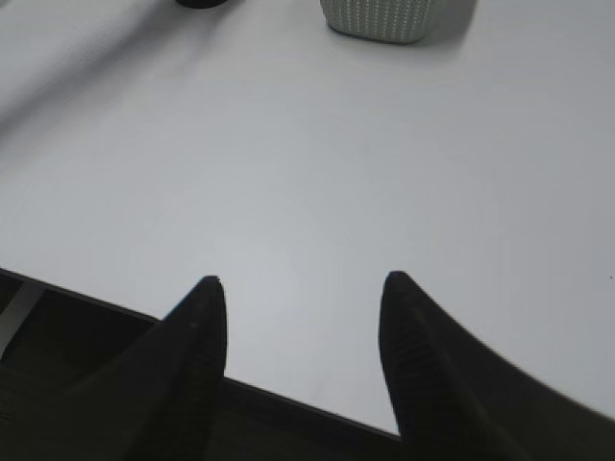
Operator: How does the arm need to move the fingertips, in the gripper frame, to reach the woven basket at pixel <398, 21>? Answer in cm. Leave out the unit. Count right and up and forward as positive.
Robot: +10.5, +5.0, +42.9
